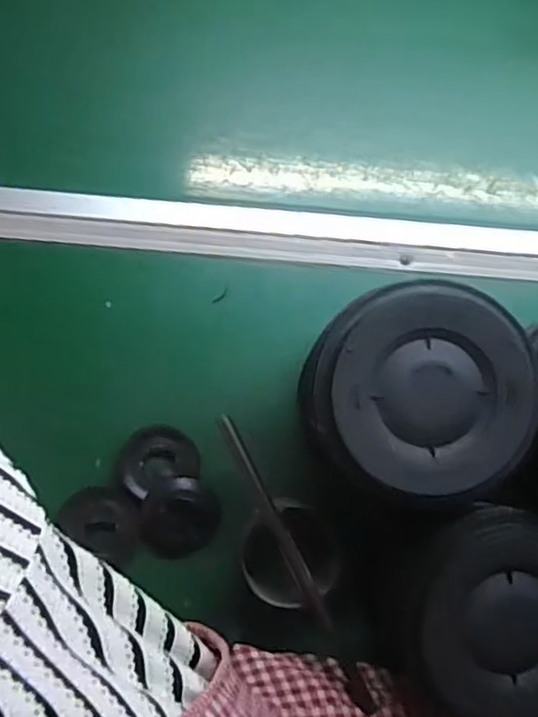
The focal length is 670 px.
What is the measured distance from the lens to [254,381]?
52.4 centimetres

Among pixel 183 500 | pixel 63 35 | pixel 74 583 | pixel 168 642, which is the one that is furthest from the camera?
pixel 63 35

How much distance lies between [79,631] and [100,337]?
32.7cm

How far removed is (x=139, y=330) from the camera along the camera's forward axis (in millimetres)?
524

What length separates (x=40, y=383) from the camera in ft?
1.704

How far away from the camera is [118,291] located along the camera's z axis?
52.3 cm

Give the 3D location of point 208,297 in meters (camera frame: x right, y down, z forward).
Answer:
(-0.047, -0.047, 0.525)

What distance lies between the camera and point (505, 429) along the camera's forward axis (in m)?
0.406

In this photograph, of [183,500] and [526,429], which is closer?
[526,429]

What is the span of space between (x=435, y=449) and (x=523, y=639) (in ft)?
0.442

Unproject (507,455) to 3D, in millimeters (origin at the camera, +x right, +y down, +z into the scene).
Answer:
(144, 60, 405)

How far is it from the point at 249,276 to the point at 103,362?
0.434ft

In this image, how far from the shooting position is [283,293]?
1.702ft

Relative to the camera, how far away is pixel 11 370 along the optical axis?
1.696 feet

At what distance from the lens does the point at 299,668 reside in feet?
1.531

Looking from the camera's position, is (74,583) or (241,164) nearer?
(74,583)

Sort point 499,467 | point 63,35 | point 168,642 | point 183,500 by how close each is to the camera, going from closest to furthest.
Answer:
point 168,642 → point 499,467 → point 183,500 → point 63,35

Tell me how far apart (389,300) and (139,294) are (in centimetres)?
21.1

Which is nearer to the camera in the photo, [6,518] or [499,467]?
[6,518]

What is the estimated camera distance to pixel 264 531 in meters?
0.456

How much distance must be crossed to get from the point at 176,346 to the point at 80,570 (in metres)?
0.290

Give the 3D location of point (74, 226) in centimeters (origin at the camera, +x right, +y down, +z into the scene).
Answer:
(-15.4, -10.4, 53.3)

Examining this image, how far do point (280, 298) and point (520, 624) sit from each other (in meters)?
0.280
